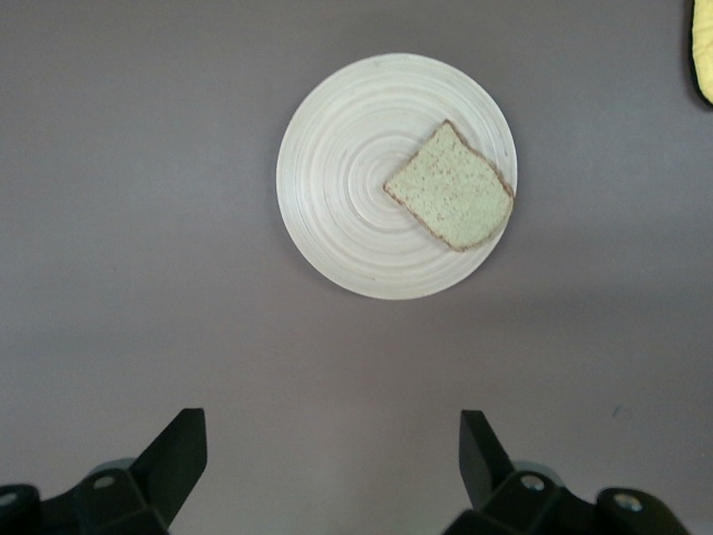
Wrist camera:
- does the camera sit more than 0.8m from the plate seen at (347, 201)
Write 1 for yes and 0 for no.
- 0
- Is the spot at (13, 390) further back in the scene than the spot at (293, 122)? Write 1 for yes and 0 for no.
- 1
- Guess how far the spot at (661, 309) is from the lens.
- 0.582m.
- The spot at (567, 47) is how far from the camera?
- 0.539m.
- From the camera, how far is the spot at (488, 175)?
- 0.521m.
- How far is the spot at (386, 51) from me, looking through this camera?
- 0.558m.
